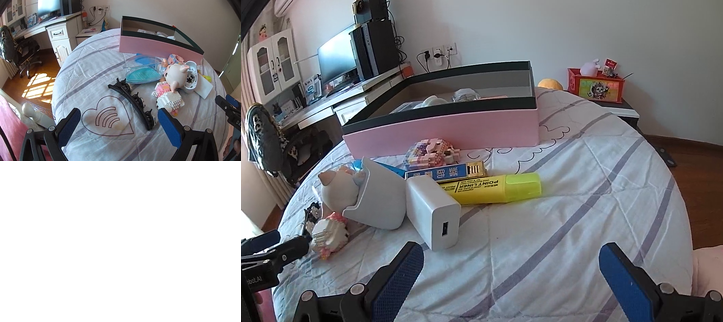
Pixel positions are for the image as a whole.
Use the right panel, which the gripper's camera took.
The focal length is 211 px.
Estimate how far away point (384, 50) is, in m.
0.951
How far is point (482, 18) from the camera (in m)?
1.017
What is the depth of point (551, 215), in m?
0.161
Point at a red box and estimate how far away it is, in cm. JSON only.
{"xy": [596, 87], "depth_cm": 108.5}
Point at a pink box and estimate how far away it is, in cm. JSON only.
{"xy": [453, 125], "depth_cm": 22.5}
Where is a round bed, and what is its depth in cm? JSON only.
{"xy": [548, 258], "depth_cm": 13.4}
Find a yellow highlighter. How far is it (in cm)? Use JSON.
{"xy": [493, 188], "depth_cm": 17.2}
